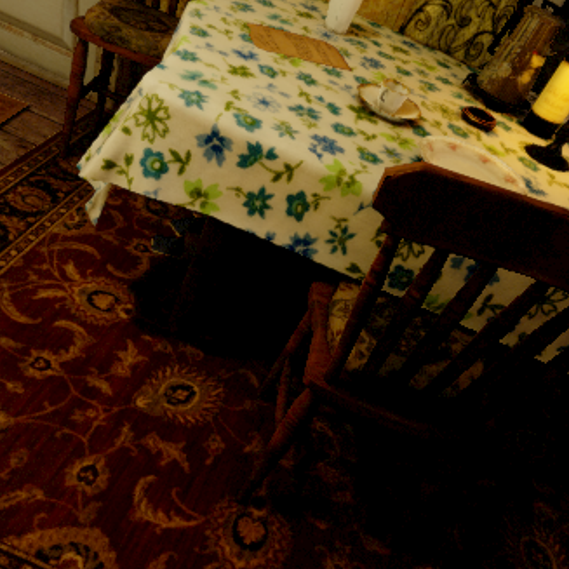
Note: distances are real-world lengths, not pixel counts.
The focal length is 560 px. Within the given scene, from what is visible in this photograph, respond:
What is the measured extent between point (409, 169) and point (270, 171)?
1.82 feet

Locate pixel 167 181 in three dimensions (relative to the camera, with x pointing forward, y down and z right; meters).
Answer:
(1.43, -0.25, -0.30)

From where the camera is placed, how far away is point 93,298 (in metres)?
1.96

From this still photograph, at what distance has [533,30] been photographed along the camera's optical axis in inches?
76.4

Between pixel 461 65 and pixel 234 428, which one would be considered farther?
pixel 461 65

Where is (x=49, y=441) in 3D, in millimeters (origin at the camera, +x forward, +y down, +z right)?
(1494, 448, -672)

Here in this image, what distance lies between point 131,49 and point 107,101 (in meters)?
0.85

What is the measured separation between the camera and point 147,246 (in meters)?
2.28

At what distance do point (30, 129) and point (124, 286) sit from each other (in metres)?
1.10

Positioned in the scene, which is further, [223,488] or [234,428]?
[234,428]

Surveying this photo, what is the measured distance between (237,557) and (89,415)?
0.61 meters

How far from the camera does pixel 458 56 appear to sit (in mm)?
2351

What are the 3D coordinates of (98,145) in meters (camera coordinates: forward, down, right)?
(1.52, -0.36, -0.50)

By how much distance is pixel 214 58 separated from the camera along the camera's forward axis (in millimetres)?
1585

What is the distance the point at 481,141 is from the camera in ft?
5.81

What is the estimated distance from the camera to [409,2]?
96.6 inches

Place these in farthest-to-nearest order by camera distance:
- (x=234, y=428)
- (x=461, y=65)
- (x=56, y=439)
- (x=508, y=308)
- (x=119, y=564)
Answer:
1. (x=461, y=65)
2. (x=234, y=428)
3. (x=56, y=439)
4. (x=119, y=564)
5. (x=508, y=308)

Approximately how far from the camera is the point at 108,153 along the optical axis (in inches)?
55.3

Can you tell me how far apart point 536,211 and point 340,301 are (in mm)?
592

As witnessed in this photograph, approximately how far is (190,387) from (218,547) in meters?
0.55

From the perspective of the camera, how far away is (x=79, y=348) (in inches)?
69.9

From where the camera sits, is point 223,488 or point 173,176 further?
point 223,488

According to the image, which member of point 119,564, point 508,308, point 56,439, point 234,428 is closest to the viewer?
point 508,308
